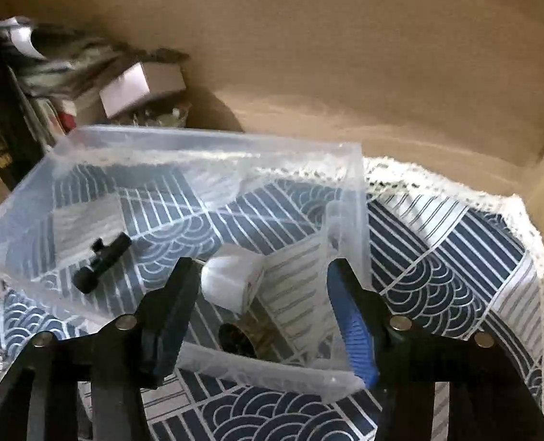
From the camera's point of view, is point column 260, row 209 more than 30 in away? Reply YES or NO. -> NO
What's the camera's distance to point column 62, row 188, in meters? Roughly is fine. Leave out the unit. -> 0.23
